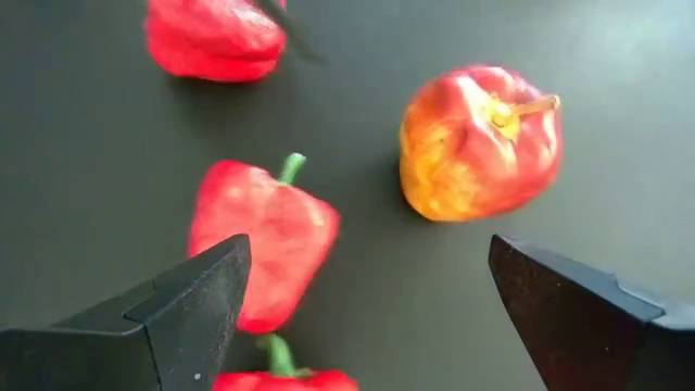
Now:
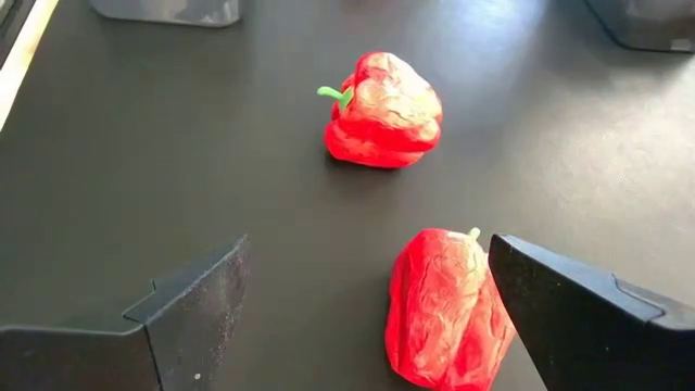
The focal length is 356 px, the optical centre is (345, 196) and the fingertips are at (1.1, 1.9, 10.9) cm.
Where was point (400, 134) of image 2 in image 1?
[227, 43]
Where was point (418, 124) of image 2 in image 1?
[247, 29]
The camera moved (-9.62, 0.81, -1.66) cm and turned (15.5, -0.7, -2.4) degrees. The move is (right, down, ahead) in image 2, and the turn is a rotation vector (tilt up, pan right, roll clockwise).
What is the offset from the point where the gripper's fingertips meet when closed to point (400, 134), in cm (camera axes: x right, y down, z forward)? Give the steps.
In image 1: (227, 43)
Lens distortion: small
Corrected for the turn = (227, 43) rotated by (-15.5, 0.7, 2.4) degrees = (244, 144)
Parallax in x = 244 − 400 = -156 px
Pixels from centre = 244 − 345 = -101 px
Depth = (focal length × move right − pixels from centre × move ahead) / parallax = (356 × (-9.62) − (-101) × (-1.66)) / (-156) = (-3424.72 − 167.66) / (-156) = -3592.38 / (-156) = 23.0 cm
Right of the camera = (x − centre x) × depth / focal length = (400 − 345) × 23.0 / 356 = 3.6 cm
Down from the camera = (y − centre y) × depth / focal length = (134 − 196) × 23.0 / 356 = -4.0 cm
From the fingertips = (right, down, depth) − fingertips = (3.6, -4.0, 23.0) − (1.1, 1.9, 10.9) = (2.5, -5.9, 12.1) cm
Is that point where the fingertips would close? no
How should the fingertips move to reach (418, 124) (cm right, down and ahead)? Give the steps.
In image 1: (247, 29)
Lens distortion: small
Corrected for the turn = (247, 29) rotated by (-15.5, 0.7, 2.4) degrees = (264, 132)
Parallax in x = 264 − 418 = -154 px
Pixels from centre = 264 − 345 = -81 px
Depth = (focal length × move right − pixels from centre × move ahead) / parallax = (356 × (-9.62) − (-81) × (-1.66)) / (-154) = (-3424.72 − 134.46) / (-154) = -3559.18 / (-154) = 23.1 cm
Right of the camera = (x − centre x) × depth / focal length = (418 − 345) × 23.1 / 356 = 4.7 cm
Down from the camera = (y − centre y) × depth / focal length = (124 − 196) × 23.1 / 356 = -4.7 cm
From the fingertips = (right, down, depth) − fingertips = (4.7, -4.7, 23.1) − (1.1, 1.9, 10.9) = (3.6, -6.6, 12.2) cm
Is that point where the fingertips would close? no
